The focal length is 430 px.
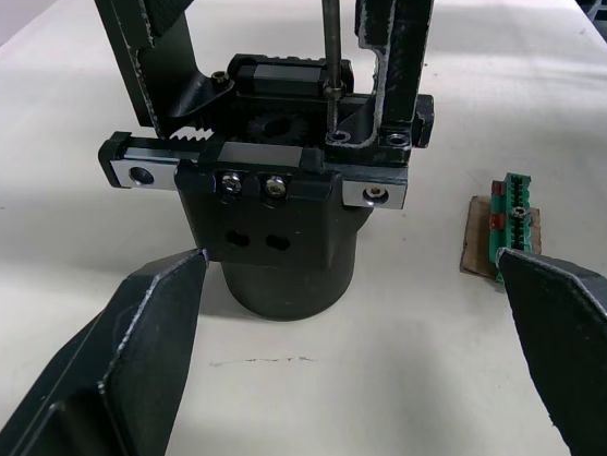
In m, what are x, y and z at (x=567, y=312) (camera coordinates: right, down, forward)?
(0.046, 0.015, 0.072)

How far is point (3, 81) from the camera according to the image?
25.8 cm

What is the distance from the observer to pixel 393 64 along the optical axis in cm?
8.7

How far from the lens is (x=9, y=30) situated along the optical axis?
307 millimetres

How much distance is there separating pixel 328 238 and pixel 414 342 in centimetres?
5.9

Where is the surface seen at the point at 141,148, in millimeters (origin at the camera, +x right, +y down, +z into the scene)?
(-39, -19, 103)

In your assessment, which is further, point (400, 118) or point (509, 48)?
point (509, 48)

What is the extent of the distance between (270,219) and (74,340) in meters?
0.045

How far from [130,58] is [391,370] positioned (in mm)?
108

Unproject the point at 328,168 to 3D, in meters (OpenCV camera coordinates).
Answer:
(0.006, -0.014, 0.099)

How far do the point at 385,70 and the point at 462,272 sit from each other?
0.092 meters

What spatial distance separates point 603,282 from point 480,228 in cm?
9.4

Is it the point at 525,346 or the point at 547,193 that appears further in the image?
the point at 547,193

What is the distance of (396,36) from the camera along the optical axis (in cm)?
8.2

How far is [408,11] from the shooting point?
0.261 ft

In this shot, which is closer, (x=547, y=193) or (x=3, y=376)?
(x=3, y=376)

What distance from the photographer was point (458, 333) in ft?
0.447

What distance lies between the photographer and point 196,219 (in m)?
0.099

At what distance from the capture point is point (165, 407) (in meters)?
0.075

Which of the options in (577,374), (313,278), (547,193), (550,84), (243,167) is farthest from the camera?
(550,84)

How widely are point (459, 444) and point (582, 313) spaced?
6.4cm

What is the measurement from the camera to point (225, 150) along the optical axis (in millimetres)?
96

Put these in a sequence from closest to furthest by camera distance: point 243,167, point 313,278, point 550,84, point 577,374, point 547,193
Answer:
1. point 577,374
2. point 243,167
3. point 313,278
4. point 547,193
5. point 550,84
